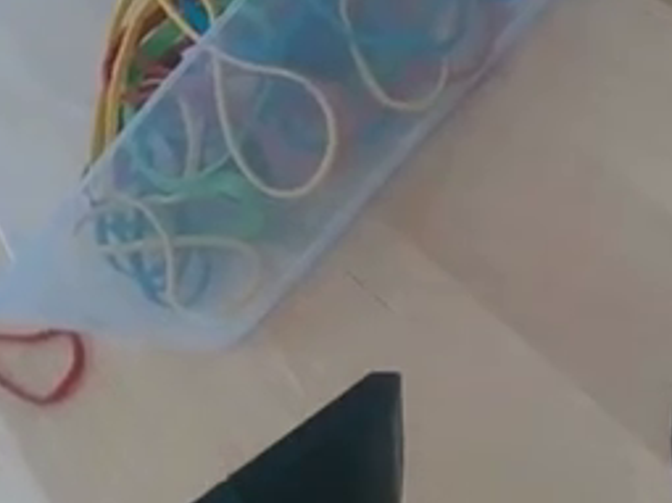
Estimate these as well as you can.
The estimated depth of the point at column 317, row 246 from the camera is 10.3 in.
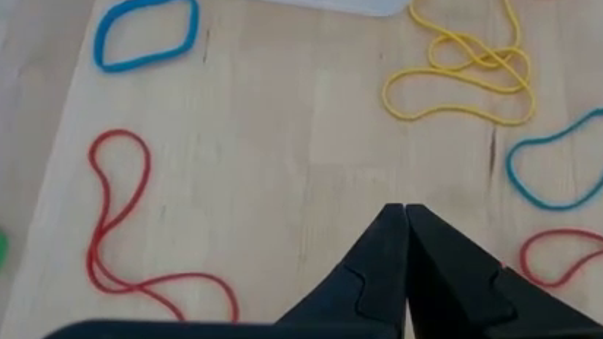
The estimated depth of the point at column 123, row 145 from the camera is 10.4 in.
